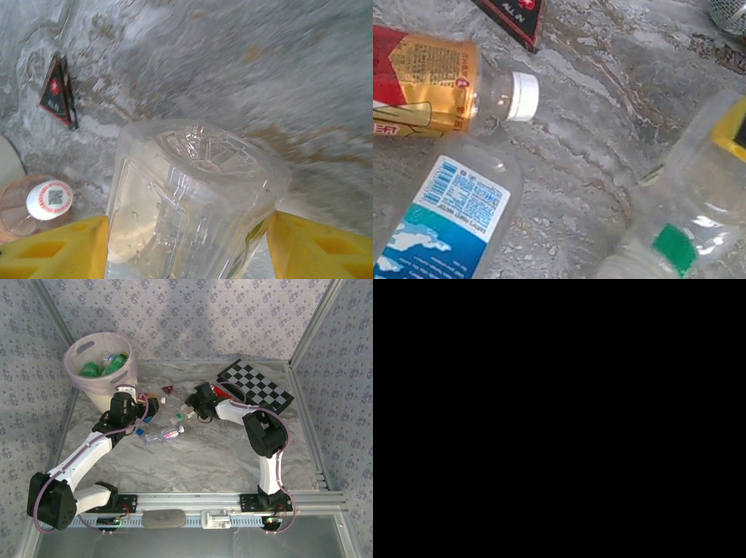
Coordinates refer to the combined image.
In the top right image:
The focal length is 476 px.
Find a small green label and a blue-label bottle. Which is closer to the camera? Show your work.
Small green label: pixel (674, 249), depth ≈ 24.9 cm
Blue-label bottle: pixel (428, 256), depth ≈ 20.9 cm
Compare the depths: 20.9 < 24.9
Answer: blue-label bottle
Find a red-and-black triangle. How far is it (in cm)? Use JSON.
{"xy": [513, 10], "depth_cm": 35.6}
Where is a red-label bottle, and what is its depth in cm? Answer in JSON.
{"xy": [389, 91], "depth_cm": 24.3}
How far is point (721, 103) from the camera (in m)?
0.31
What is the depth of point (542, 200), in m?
0.30
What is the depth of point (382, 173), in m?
0.27
